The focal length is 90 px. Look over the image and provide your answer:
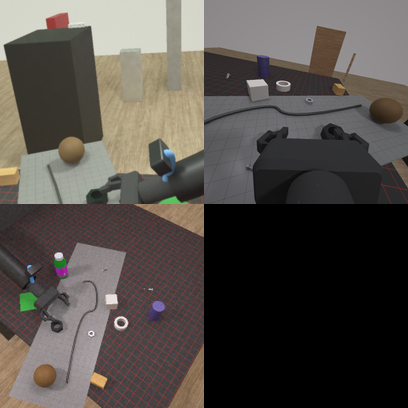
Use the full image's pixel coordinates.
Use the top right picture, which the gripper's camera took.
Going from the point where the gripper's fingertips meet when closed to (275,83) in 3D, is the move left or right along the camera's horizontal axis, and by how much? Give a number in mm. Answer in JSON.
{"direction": "left", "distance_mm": 121}

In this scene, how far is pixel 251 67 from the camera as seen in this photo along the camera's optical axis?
448 mm

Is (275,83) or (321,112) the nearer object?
(321,112)

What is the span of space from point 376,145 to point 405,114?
2.66 metres

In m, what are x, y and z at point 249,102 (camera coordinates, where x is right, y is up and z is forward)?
(-0.139, 0.000, 0.230)

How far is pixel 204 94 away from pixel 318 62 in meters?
1.42

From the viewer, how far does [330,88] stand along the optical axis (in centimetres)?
40.3

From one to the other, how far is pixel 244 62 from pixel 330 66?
1.24m

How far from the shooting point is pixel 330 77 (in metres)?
0.53

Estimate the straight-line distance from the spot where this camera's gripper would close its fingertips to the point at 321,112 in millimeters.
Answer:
90

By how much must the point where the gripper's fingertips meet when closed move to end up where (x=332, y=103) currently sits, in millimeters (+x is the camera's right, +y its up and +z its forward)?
(74, 43, 140)

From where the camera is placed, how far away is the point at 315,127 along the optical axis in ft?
0.65

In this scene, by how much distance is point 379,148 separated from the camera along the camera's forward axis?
0.591 feet

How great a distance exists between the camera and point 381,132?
0.22 meters

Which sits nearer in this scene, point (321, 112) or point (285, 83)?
point (321, 112)

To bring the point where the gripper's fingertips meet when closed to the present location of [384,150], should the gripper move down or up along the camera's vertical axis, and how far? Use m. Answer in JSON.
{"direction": "down", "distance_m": 0.045}

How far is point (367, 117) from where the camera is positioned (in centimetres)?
26.2

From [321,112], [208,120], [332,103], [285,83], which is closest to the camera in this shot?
[208,120]

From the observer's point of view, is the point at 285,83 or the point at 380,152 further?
the point at 285,83

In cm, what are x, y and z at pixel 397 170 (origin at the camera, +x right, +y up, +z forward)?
(92.3, -69.1, 94.3)

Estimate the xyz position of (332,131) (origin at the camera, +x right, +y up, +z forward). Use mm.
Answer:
(53, -58, 185)

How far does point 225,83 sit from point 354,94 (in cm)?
258.7

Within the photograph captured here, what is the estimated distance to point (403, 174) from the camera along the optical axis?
3.027 ft

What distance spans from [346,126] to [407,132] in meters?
0.16

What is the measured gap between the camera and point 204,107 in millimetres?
191

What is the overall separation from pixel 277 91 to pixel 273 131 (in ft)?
0.52

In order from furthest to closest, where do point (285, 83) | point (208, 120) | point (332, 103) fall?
point (285, 83), point (332, 103), point (208, 120)
